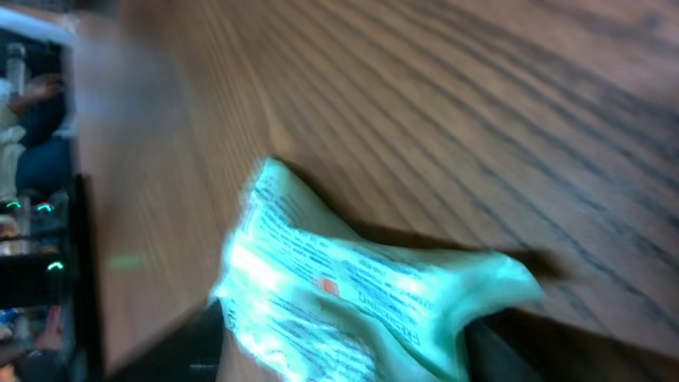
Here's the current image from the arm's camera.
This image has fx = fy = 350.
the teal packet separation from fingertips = 0.2 inches
